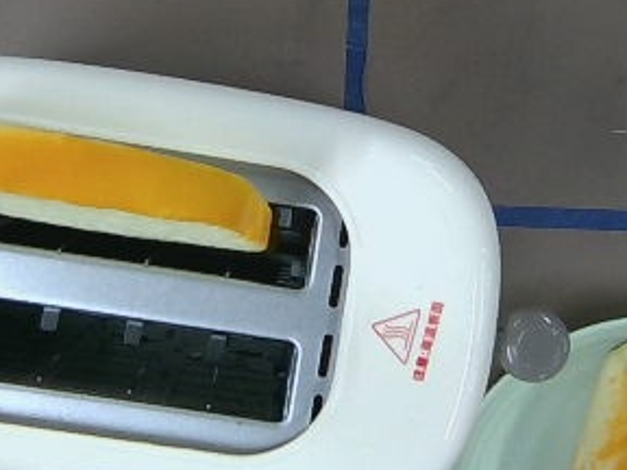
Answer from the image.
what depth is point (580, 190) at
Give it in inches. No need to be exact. Its depth is about 19 inches.
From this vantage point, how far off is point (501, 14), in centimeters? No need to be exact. It's 46 centimeters away.
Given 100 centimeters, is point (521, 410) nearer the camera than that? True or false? true
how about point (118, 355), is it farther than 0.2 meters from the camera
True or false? true
